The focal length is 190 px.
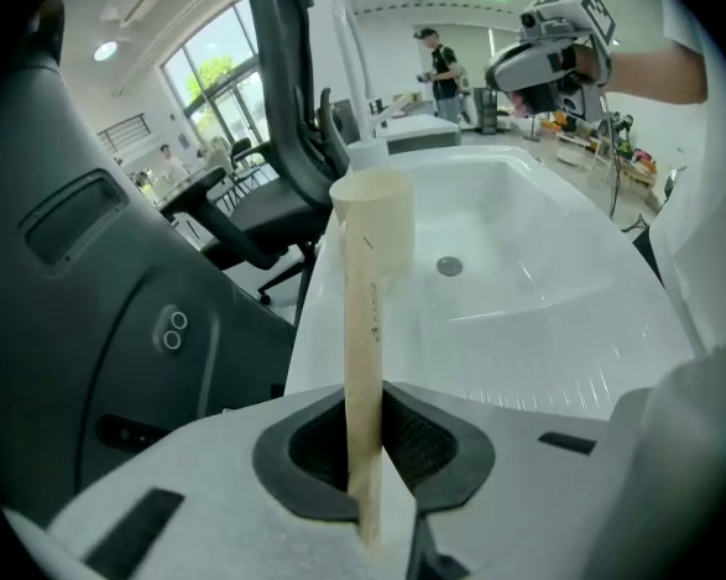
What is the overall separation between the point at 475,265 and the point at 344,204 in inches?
13.16

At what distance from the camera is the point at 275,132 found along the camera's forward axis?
28.9 centimetres

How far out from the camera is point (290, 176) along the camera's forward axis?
0.346m

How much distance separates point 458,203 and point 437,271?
215 millimetres

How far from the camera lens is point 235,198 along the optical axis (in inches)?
77.82

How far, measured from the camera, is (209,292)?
0.224m

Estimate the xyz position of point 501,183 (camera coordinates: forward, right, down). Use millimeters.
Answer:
(367, 346, -265)

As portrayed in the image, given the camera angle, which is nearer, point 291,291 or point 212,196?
point 291,291

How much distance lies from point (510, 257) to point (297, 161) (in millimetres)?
506

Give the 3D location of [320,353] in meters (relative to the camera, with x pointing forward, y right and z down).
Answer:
(0.158, -0.037, 0.056)

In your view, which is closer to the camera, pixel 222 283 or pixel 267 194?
pixel 222 283

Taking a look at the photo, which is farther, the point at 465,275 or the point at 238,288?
the point at 465,275

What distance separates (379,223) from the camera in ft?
0.538

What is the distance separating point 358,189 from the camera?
17.0 centimetres

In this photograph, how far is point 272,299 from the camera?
941 millimetres

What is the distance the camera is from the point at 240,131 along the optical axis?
10.863ft

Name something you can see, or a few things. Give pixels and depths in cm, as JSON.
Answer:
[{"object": "pale wooden toiletry stick", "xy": [363, 332], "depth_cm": 8.1}, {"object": "beige cup", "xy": [372, 203], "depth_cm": 15.2}]

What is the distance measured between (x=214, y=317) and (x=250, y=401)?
130 millimetres
